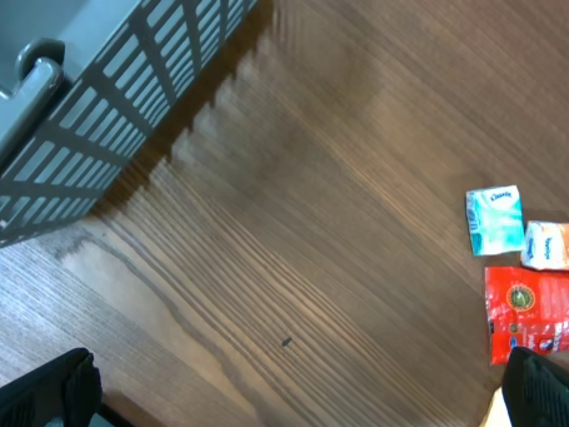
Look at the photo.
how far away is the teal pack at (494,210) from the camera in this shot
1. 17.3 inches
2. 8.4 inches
1

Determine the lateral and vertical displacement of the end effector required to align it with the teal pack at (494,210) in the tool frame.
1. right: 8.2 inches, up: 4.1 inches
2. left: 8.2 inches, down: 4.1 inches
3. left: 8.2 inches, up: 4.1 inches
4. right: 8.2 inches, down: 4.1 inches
4

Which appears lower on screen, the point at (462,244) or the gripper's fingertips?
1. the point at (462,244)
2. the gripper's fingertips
2

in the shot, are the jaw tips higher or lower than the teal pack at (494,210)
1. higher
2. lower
2

